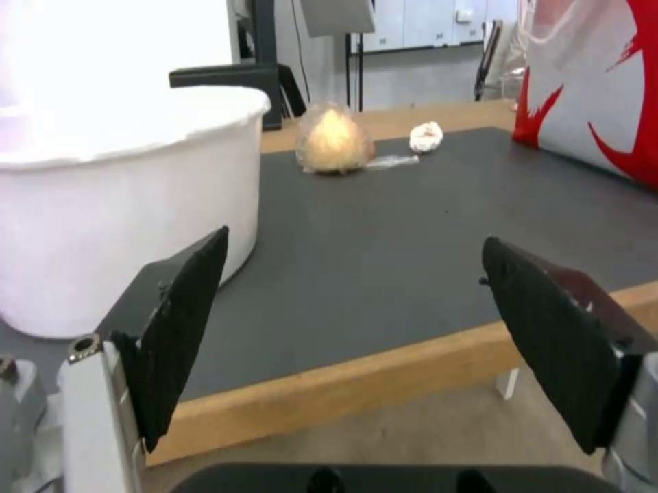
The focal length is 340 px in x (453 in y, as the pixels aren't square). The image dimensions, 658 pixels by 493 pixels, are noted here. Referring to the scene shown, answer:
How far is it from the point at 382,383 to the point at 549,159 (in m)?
0.40

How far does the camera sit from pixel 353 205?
13.74 inches

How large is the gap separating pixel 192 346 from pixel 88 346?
3.1 centimetres

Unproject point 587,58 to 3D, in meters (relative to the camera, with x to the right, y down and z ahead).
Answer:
(0.282, -0.156, 0.360)

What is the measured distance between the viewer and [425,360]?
0.613ft

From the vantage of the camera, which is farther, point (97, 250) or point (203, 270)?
point (97, 250)

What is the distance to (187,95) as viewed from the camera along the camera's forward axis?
0.34 meters

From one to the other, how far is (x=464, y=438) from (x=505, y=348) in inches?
40.46

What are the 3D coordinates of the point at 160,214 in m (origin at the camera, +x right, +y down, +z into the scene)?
(-0.092, -0.014, 0.182)

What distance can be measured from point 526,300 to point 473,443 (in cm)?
114.0

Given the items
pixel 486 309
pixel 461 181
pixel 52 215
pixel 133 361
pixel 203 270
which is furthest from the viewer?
pixel 461 181

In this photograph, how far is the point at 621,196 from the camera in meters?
0.34

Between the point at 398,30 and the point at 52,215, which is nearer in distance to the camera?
the point at 52,215

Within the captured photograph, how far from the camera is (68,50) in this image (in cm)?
68.1

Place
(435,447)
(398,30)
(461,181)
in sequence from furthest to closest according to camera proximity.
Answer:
(398,30) → (435,447) → (461,181)

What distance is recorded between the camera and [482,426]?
1103mm

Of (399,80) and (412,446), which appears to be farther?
(399,80)

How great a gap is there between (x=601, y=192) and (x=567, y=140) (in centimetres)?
9.2

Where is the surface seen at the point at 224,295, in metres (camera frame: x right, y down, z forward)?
(-0.073, 0.025, 0.233)

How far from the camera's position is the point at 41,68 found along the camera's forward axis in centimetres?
68.2

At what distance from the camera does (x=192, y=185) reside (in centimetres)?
18.9

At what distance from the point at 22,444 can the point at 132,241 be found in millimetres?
125

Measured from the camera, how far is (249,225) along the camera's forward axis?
0.25 m
